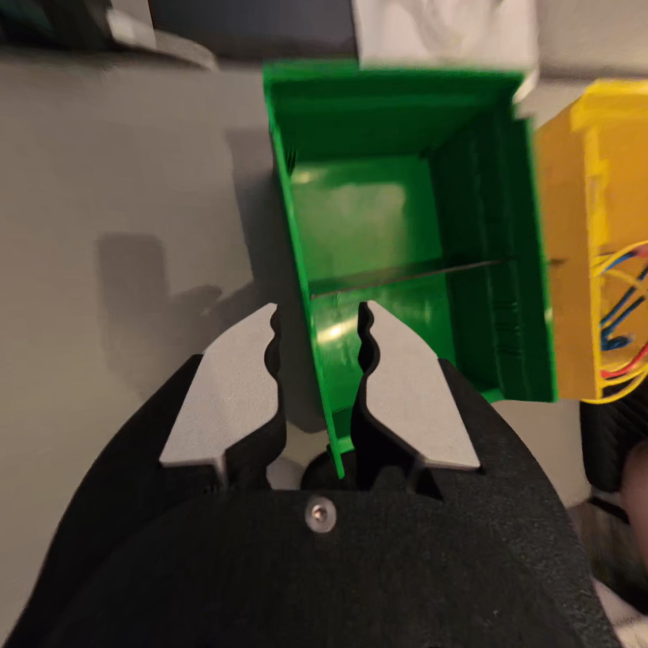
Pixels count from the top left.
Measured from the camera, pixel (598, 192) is 37.5 centimetres away.
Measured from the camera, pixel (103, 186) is 23.8 centimetres away.
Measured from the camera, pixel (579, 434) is 39.5 centimetres away.
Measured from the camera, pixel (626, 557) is 150.0 centimetres away.
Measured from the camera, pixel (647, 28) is 37.5 centimetres away.
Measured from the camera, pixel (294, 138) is 23.2 centimetres away.
